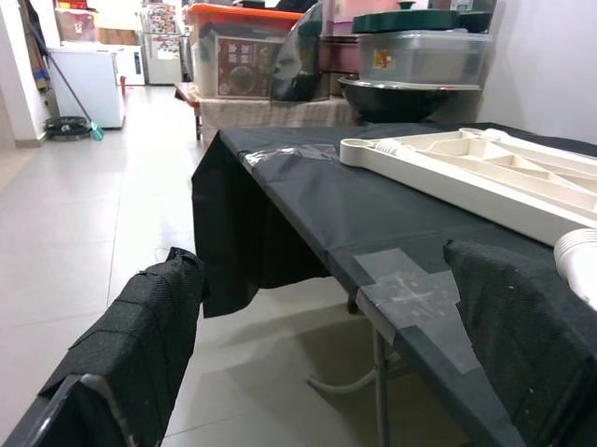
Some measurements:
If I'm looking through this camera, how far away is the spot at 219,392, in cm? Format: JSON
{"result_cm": 99.6}
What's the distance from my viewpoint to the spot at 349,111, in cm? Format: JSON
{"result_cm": 139.9}
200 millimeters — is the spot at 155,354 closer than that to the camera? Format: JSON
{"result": true}
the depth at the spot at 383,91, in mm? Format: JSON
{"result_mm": 1110}
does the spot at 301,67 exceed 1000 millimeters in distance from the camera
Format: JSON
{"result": true}
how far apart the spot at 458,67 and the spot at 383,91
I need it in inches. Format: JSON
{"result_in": 9.5}
